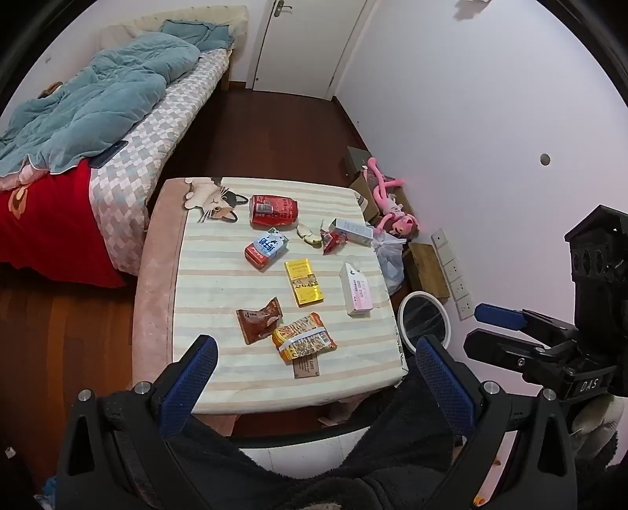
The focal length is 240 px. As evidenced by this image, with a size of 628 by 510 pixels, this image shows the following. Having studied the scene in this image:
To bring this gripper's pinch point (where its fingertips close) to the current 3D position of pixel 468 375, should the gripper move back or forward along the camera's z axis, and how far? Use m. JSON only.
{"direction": "back", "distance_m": 0.053}

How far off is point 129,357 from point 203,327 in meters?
0.577

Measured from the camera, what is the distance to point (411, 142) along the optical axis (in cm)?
117.5

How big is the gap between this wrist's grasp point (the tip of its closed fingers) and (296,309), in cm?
35.7

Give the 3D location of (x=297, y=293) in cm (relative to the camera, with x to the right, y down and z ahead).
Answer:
(-3.7, 5.5, 48.6)

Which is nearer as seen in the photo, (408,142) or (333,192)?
(333,192)

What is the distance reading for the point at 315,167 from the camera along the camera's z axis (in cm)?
144.4

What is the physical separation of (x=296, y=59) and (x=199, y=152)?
148.2cm

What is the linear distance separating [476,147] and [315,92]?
1999 millimetres

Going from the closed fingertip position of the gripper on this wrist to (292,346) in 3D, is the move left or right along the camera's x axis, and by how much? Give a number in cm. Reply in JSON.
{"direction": "left", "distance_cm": 4.2}

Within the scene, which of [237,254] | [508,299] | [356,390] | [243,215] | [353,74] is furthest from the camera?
[353,74]

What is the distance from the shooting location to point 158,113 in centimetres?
62.2

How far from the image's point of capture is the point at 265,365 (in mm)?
407

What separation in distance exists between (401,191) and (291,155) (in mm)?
725

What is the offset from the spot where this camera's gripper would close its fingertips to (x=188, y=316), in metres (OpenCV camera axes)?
(-0.241, 0.061, 0.273)

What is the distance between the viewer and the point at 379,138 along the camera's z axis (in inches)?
58.19

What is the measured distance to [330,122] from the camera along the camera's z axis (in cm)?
186.7

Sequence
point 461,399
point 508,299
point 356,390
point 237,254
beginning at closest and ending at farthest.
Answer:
point 461,399 → point 356,390 → point 237,254 → point 508,299

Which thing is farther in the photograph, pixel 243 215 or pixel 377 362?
pixel 243 215

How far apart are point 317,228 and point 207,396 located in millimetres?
457

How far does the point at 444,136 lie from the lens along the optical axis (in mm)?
940

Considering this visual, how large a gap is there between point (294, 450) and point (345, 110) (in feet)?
7.995

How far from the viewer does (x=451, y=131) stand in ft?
2.925

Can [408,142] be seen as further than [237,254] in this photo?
Yes

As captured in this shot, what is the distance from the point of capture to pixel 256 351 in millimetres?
414

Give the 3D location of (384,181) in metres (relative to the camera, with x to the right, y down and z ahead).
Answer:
(0.389, -0.481, 1.269)

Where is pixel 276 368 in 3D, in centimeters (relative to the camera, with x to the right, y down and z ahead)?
(-7.2, 18.8, 41.0)
